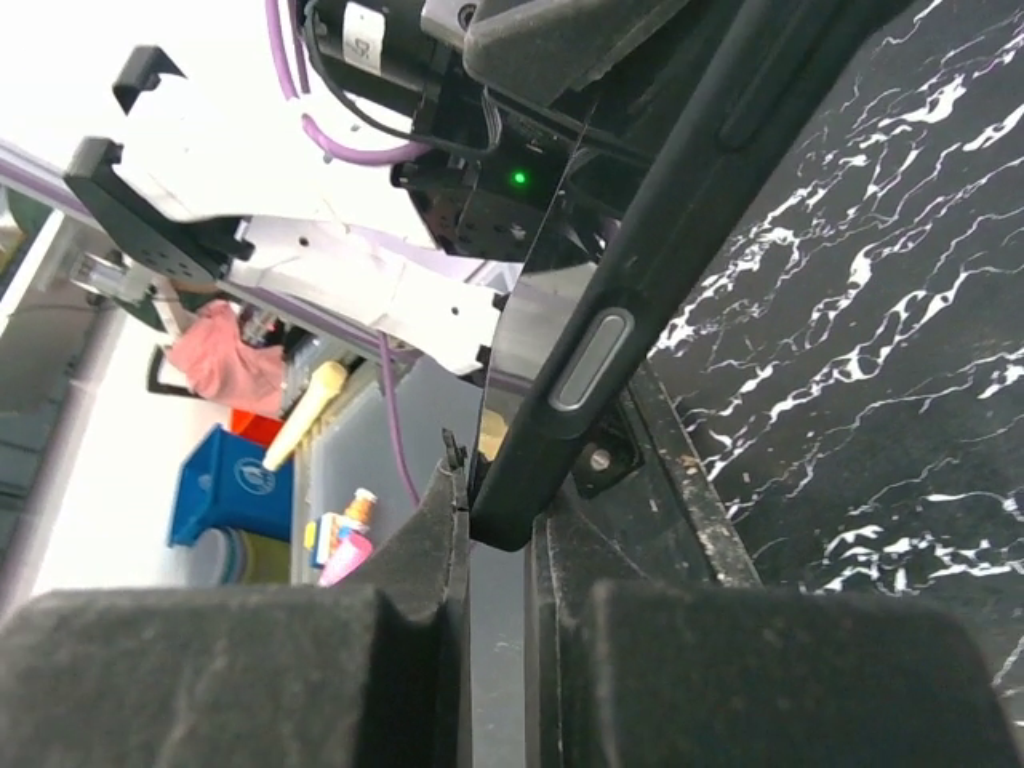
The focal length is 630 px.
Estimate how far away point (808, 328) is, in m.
0.469
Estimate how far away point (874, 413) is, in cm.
41.2
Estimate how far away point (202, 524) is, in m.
2.182
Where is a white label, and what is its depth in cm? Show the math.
Location: (372, 28)
Edge pixels: (343, 36), (383, 40)
Size in the image = sqrt((383 - 343)^2 + (40 - 36)^2) = 40 px
Real size ≈ 1.3 cm
Depth = focal length * real size / size in the image = 630 * 1.3 / 40 = 20.5 cm
